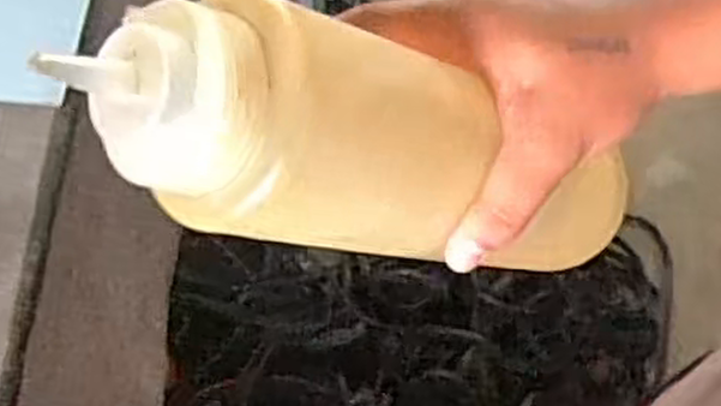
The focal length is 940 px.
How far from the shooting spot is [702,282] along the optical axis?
139.4 cm

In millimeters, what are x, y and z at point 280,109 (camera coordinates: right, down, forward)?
(-25, -29, 293)

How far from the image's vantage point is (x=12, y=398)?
467mm

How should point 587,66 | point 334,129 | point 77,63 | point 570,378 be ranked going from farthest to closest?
point 570,378, point 587,66, point 334,129, point 77,63

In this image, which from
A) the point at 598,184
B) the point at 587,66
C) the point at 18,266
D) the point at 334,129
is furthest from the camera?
the point at 18,266

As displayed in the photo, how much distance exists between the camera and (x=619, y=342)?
134.3cm

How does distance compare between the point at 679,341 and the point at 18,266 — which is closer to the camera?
the point at 18,266

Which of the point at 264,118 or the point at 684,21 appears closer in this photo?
the point at 264,118

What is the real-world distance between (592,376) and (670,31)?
102.3cm

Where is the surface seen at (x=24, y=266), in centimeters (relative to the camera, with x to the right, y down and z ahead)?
(-16.8, 3.2, 48.5)

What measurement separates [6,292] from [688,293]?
1127 millimetres

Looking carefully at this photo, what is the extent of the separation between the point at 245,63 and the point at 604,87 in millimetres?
144

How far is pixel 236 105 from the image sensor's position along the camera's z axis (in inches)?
11.35

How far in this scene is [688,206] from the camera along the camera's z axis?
140.4 centimetres

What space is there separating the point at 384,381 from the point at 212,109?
994 millimetres

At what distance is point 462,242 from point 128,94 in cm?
14.3

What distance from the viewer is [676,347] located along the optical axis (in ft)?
4.46

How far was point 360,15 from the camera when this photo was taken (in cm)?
37.0

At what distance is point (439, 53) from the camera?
0.37 m

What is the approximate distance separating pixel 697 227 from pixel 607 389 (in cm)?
29.7

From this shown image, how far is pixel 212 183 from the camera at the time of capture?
0.969 ft

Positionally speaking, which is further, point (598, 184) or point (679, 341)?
point (679, 341)

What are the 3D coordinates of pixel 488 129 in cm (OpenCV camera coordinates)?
(4.9, -2.8, 35.8)
